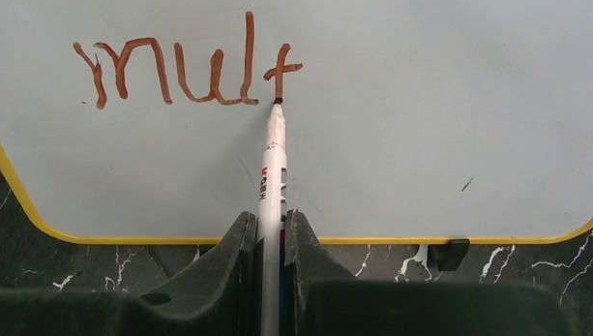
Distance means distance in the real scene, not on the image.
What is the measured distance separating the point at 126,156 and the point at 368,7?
0.13 meters

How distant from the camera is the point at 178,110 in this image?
19.0 cm

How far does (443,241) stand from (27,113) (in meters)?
0.25

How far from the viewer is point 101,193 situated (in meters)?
0.22

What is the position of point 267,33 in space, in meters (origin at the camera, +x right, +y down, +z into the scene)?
(-0.012, -0.053, 0.167)

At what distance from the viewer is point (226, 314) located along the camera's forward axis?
7.0cm

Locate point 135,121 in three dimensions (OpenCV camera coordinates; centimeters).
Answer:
(-7.4, -2.1, 19.3)

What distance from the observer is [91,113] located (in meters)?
0.19

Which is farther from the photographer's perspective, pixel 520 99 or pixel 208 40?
pixel 520 99

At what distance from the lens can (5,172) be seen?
0.21m

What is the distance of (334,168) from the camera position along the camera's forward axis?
0.730 feet

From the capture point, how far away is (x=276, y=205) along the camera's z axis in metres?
0.14

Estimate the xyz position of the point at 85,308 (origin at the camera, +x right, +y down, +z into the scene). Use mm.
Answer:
(-16, 11, 32)

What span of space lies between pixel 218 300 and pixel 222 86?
0.13 meters

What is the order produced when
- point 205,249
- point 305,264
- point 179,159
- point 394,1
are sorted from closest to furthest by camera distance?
point 305,264 < point 394,1 < point 179,159 < point 205,249

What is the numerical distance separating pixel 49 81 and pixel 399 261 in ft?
0.79

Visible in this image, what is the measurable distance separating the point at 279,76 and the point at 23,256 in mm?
207

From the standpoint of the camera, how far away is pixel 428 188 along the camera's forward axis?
0.784 ft

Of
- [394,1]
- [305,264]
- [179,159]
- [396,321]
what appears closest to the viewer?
[396,321]

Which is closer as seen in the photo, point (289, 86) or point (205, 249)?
point (289, 86)

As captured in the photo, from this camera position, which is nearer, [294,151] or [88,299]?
[88,299]

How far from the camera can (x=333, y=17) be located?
164mm
